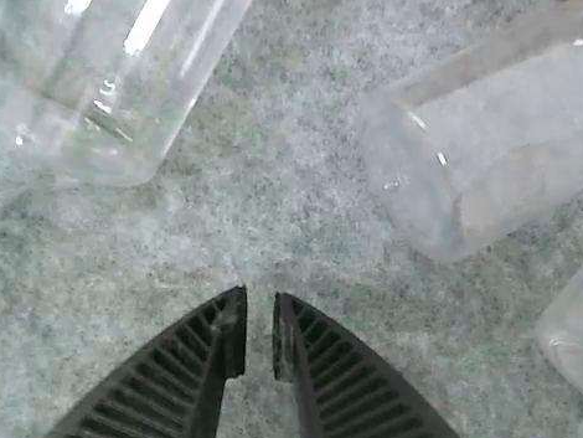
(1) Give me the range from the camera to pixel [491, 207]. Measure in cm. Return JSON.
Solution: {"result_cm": 14.7}
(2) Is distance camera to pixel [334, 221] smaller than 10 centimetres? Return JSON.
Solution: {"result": false}
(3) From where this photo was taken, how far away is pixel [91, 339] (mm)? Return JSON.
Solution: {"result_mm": 136}
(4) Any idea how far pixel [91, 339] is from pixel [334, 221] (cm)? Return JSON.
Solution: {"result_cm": 6.6}
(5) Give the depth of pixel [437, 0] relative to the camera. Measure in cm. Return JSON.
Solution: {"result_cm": 15.1}
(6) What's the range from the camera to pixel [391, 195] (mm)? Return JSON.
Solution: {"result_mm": 147}
